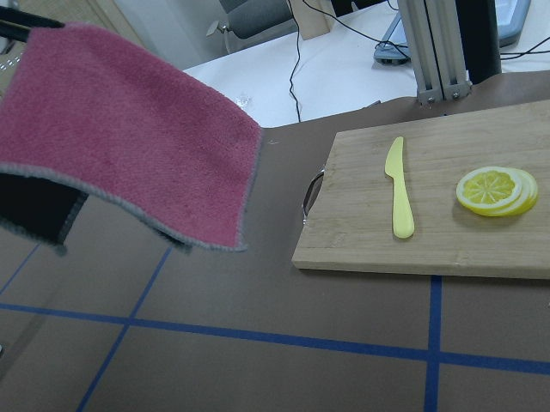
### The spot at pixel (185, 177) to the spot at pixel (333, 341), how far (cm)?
23.6 cm

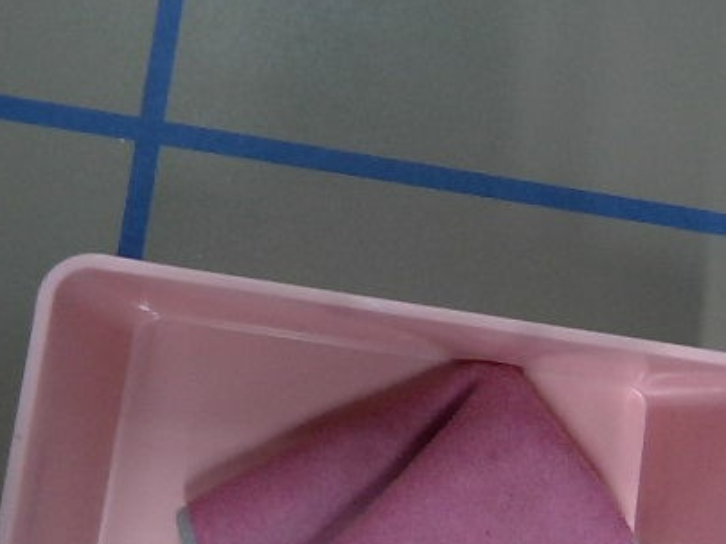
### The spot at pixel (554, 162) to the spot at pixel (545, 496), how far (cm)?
14.5 cm

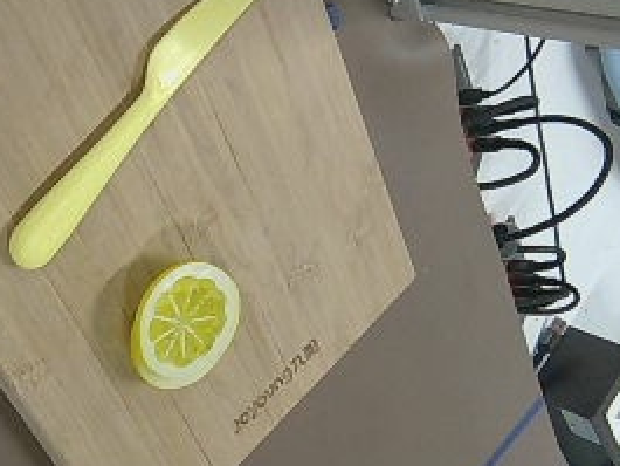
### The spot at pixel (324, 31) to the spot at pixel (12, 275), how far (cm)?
20.5 cm

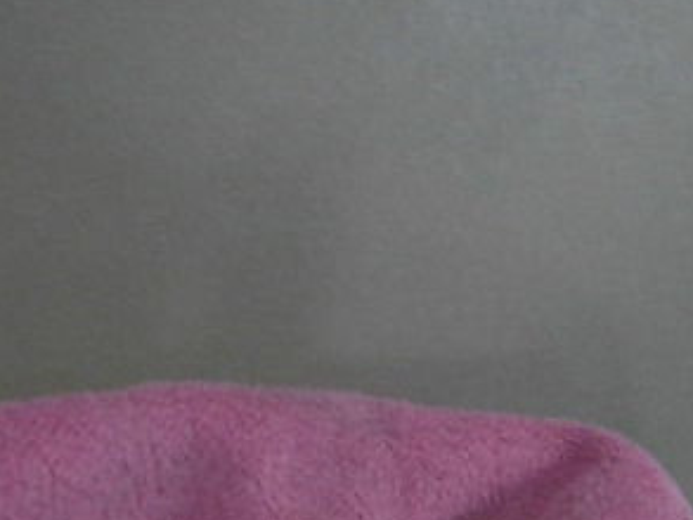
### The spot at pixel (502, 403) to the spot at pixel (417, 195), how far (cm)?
5.0 cm

